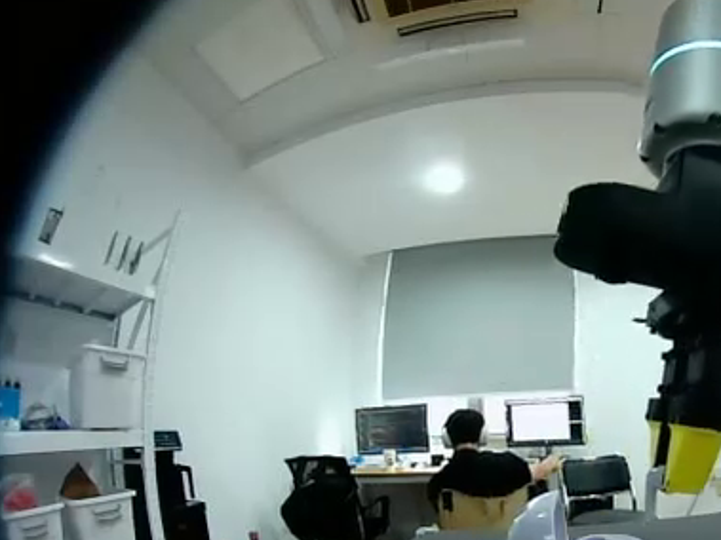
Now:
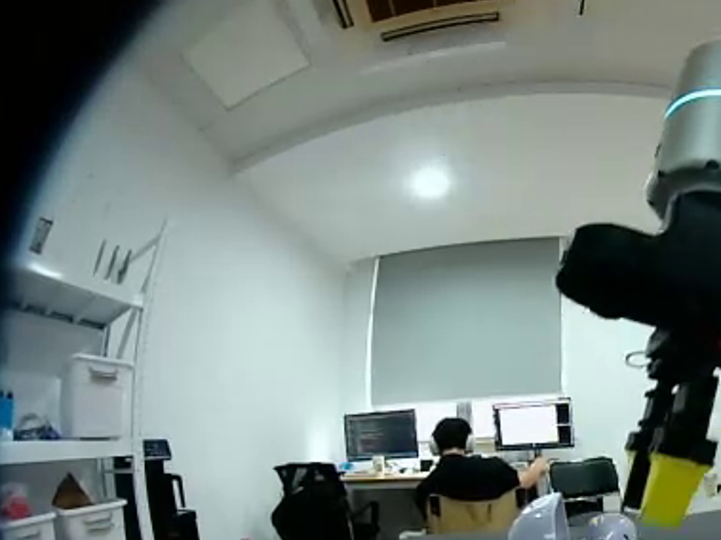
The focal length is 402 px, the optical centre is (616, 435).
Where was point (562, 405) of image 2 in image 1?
[573, 403]
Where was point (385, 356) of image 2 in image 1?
[397, 351]
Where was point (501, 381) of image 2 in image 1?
[513, 376]
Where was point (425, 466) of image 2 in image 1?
[436, 461]
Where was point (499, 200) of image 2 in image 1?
[513, 197]
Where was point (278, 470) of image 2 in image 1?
[289, 463]
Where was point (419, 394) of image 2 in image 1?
[430, 389]
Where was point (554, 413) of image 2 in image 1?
[566, 410]
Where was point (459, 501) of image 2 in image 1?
[471, 496]
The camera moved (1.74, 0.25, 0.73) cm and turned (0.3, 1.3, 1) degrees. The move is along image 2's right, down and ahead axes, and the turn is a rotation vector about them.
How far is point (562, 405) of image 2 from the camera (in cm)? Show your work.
Match in image 1: (573, 403)
Lens distortion: small
Corrected for the turn = (573, 403) rotated by (-0.3, -1.3, -1) degrees = (563, 406)
Parallax in x = 563 - 562 = 1 px, too small to triangulate
Depth ≈ 260.7 cm
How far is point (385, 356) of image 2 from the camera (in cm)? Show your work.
Match in image 1: (397, 351)
Lens distortion: too large to triangulate
Depth ≈ 266.0 cm
